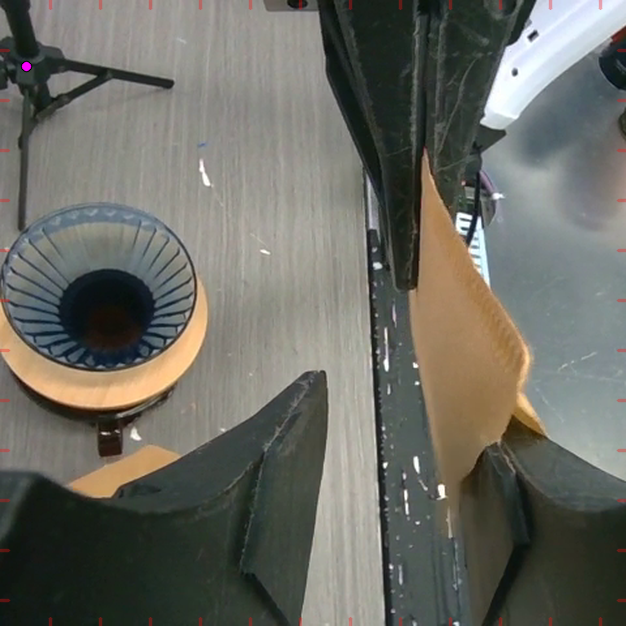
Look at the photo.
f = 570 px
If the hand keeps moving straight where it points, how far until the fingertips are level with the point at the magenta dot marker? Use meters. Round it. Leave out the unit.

0.31

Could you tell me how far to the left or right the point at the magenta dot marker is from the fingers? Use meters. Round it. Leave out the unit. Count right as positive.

-0.26

